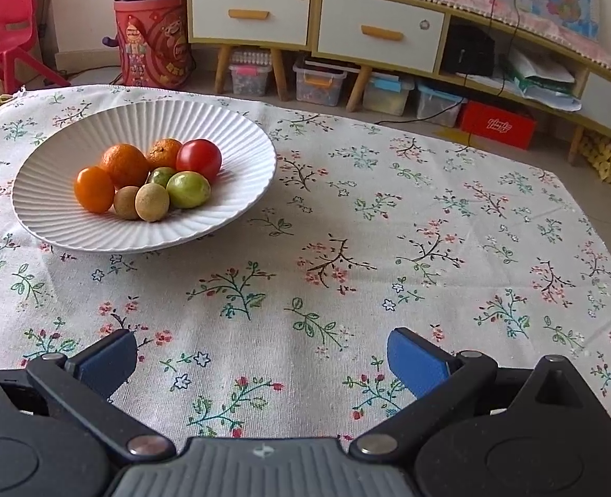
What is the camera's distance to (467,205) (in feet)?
1.174

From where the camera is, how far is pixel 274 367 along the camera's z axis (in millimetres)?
209

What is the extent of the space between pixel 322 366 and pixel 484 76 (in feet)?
3.926

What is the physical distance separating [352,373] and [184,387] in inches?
3.73

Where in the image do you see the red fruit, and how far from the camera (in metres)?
(198, 158), 0.279 metres

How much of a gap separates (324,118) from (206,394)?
1.145 ft

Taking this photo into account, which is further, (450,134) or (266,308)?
(450,134)

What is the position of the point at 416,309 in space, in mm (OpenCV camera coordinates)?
(76, 42, 257)

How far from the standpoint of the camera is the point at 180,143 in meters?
0.306

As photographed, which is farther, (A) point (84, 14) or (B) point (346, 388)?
(A) point (84, 14)

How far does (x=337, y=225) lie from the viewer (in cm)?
30.8

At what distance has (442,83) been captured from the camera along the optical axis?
1.132 metres

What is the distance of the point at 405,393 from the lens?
21.0cm

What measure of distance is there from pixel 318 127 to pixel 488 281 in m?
0.251

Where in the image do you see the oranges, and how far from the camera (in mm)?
[123,165], 269 mm

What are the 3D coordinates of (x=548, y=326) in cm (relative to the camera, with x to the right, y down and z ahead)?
(19.3, 6.1, 25.8)

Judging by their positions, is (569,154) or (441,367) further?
(569,154)

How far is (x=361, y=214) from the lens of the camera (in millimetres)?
325

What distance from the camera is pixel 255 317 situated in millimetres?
232
